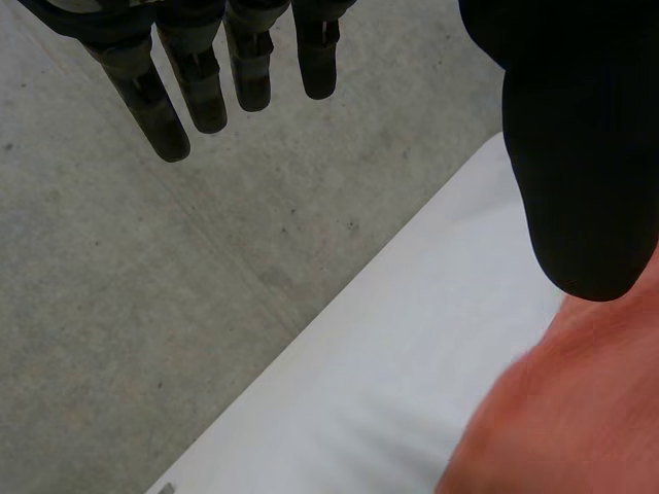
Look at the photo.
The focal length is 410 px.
Who is nearer to the camera, the surface at 504,289 or the surface at 382,285? The surface at 504,289.
how far away is the surface at 345,65 from the camera in this shot
(in cm) 79.7 centimetres.
Which one is closer up, the surface at 306,453 or the surface at 323,267? The surface at 306,453.
Checking: how far is the surface at 345,65 from the surface at 328,357 in cm? 57.3 centimetres.
Checking: how far is the surface at 382,285 from the surface at 504,289 in cm? 24.6 centimetres.
